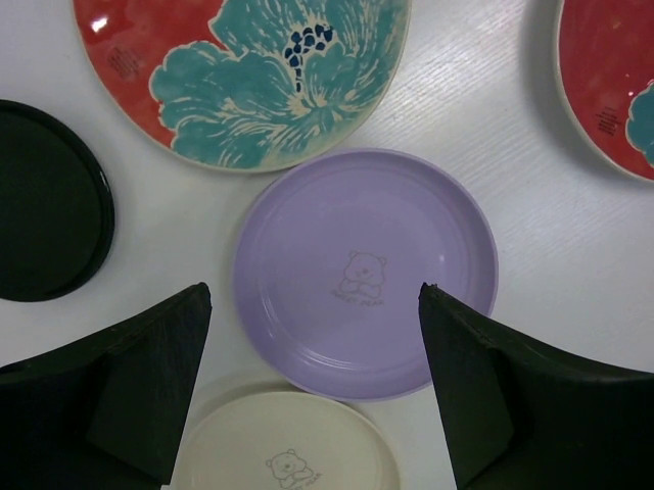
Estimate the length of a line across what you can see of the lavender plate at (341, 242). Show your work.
True size ≈ 20.0 cm
Edges: (277, 370), (443, 173)
Size in the image = √((443 − 277)² + (370 − 173)²) = 258 px
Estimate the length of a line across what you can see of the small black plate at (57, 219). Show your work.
True size ≈ 13.4 cm
Edges: (57, 120), (57, 297)
Size in the image = 297 − 120 = 177 px
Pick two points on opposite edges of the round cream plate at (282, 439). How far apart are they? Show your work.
True size ≈ 17.8 cm
Edges: (187, 441), (384, 441)
Size in the image = 384 − 187 = 197 px
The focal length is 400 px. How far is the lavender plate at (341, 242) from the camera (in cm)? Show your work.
Depth = focal length × true size / size in the image = 400 × 20.0 / 258 = 31.0 cm
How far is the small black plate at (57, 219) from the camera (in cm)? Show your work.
Depth = focal length × true size / size in the image = 400 × 13.4 / 177 = 30.3 cm
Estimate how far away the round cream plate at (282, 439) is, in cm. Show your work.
Depth = focal length × true size / size in the image = 400 × 17.8 / 197 = 36.1 cm
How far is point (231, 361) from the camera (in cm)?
34.0
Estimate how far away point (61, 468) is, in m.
0.071
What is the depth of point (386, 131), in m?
0.295
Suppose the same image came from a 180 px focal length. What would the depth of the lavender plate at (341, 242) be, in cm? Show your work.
Depth = focal length × true size / size in the image = 180 × 20.0 / 258 = 14.0 cm
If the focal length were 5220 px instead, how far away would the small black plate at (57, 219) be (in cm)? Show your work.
Depth = focal length × true size / size in the image = 5220 × 13.4 / 177 = 395.2 cm
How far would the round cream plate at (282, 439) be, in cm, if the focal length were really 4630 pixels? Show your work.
Depth = focal length × true size / size in the image = 4630 × 17.8 / 197 = 418.3 cm
